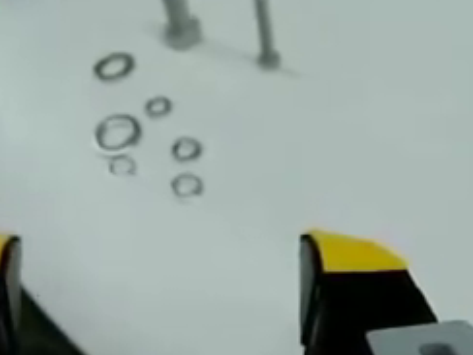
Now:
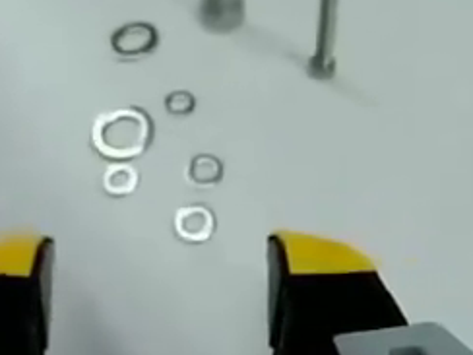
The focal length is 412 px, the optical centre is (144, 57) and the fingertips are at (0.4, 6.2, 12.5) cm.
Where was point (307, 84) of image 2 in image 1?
[258, 77]
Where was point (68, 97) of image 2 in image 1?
[65, 119]
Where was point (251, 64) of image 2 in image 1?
[212, 70]
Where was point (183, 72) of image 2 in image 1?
[157, 84]
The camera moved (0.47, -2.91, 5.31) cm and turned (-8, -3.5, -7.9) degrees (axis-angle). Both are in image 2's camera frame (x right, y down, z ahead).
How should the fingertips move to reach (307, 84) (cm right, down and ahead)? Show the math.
Match in image 1: (258, 77)
Lens distortion: large, but it mostly cancels out here
With the camera's turn undone = (258, 77) rotated by (8, 3.5, 7.9) degrees = (286, 37)
Disparity in y = 37 - 84 = -47 px
Pixels from centre = 37 - 57 = -20 px
Depth = (focal length · move down - pixels from centre · move ahead) / disparity = (412 · (-2.91) - (-20) · 5.31) / (-47) = (-1198.92 - (-106.2)) / (-47) = -1092.72 / (-47) = 23.2 cm
Right of the camera ≈ 9.7 cm
Down from the camera ≈ 1.6 cm
From the fingertips = (right, down, depth) - fingertips = (9.7, 1.6, 23.2) - (0.4, 6.2, 12.5) = (9.3, -4.6, 10.7) cm
Between the fingers? no
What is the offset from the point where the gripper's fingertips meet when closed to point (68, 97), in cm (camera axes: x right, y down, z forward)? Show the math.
Match in image 1: (65, 119)
Lens distortion: small
With the camera's turn undone = (65, 119) rotated by (8, 3.5, 7.9) degrees = (88, 51)
Disparity in y = 51 - 97 = -46 px
Pixels from centre = 51 - 57 = -6 px
Depth = (focal length · move down - pixels from centre · move ahead) / disparity = (412 · (-2.91) - (-6) · 5.31) / (-46) = (-1198.92 - (-31.86)) / (-46) = -1167.06 / (-46) = 25.4 cm
Right of the camera = (x - centre x) · depth / focal length = (68 - 144) · 25.4 / 412 = -4.7 cm
Down from the camera = (y - centre y) · depth / focal length = (97 - 57) · 25.4 / 412 = 2.5 cm
From the fingertips = (right, down, depth) - fingertips = (-4.7, 2.5, 25.4) - (0.4, 6.2, 12.5) = (-5.1, -3.7, 12.9) cm
Between the fingers? no
